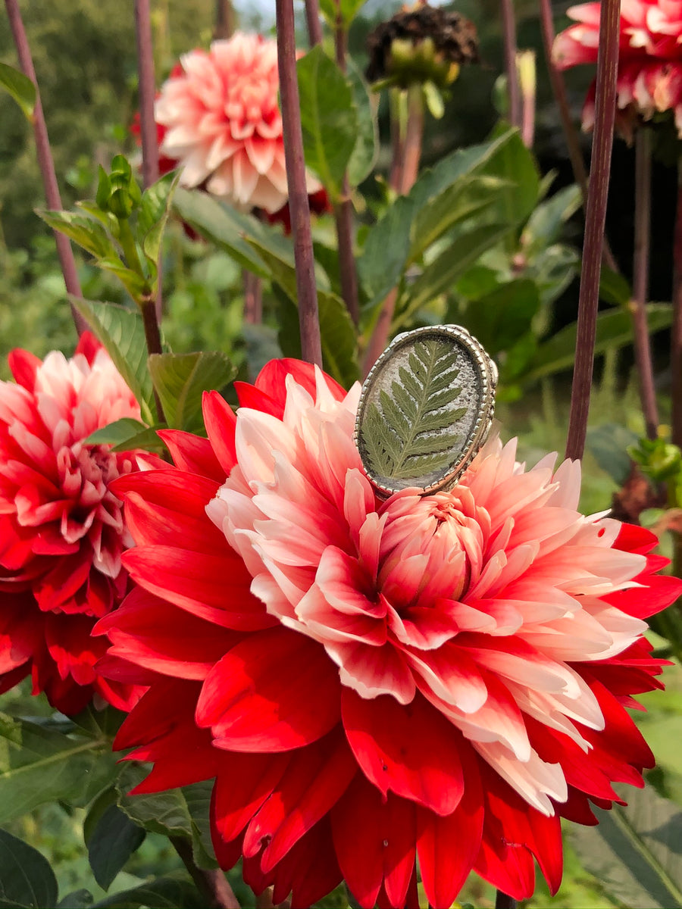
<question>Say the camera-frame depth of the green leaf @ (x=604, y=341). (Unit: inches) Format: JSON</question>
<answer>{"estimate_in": 16.8}</answer>
